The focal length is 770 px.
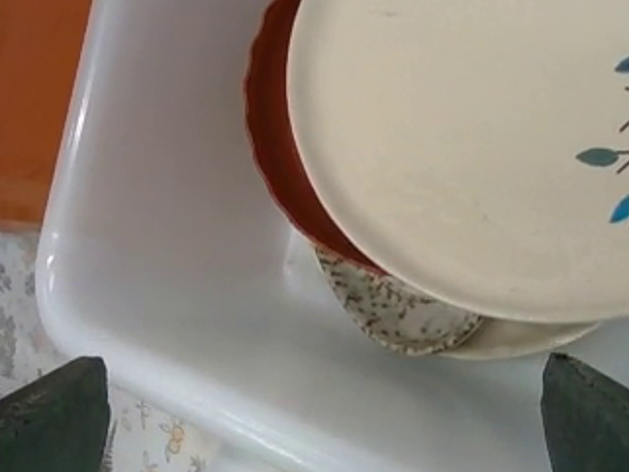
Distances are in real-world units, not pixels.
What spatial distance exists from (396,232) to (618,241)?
0.250 feet

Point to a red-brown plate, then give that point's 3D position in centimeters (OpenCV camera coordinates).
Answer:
[271, 110], at (-1.8, -5.2, 32.4)

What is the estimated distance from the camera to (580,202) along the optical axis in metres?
0.262

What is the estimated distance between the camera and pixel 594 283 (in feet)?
0.826

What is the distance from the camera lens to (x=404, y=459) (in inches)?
8.51

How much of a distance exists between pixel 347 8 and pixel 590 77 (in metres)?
0.100

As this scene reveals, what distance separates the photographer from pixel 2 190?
0.361 m

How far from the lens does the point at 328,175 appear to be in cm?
29.6

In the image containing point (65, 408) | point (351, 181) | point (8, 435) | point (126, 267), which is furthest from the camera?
point (126, 267)

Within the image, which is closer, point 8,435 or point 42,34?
point 8,435

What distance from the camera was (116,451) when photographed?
482 mm

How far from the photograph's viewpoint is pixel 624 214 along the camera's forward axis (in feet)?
0.836

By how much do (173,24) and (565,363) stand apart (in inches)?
10.46

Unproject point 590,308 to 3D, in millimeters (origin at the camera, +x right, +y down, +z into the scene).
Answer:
(91, 24, 249)

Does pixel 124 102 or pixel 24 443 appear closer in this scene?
pixel 24 443

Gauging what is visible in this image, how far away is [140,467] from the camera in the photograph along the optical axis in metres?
0.465

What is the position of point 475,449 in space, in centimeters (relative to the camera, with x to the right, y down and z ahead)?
(5.0, 6.6, 23.4)

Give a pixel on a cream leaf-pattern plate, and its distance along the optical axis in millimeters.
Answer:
[604, 53], 273 millimeters

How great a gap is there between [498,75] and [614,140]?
4.9 centimetres
